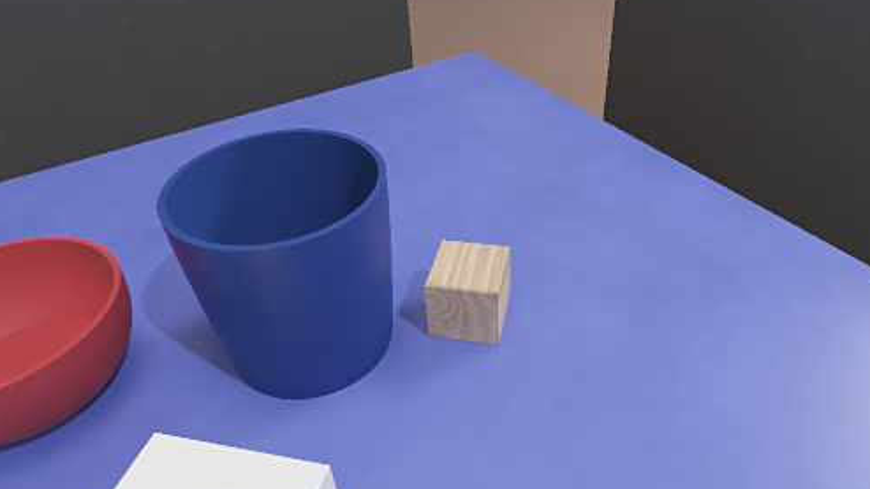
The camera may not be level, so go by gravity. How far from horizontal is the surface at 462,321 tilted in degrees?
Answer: 90 deg
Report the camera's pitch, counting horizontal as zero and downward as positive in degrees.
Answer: 38 deg
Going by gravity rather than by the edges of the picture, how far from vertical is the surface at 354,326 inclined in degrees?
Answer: 5 deg
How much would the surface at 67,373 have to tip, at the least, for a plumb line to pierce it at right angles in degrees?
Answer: 86 deg
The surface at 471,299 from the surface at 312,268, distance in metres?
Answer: 0.080 m
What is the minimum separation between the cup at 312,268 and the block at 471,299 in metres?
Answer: 0.014 m
